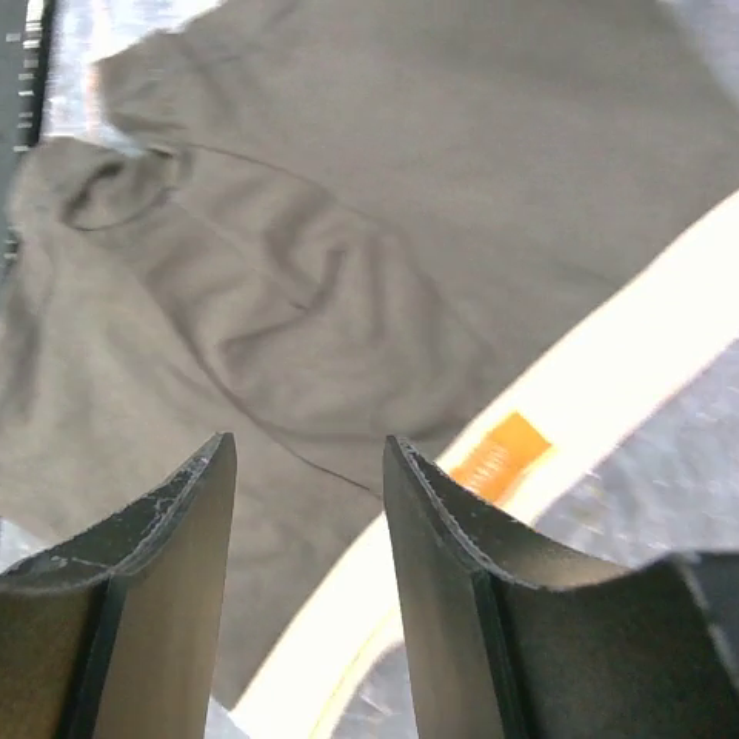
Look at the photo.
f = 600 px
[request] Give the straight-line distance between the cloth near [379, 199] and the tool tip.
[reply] 128mm
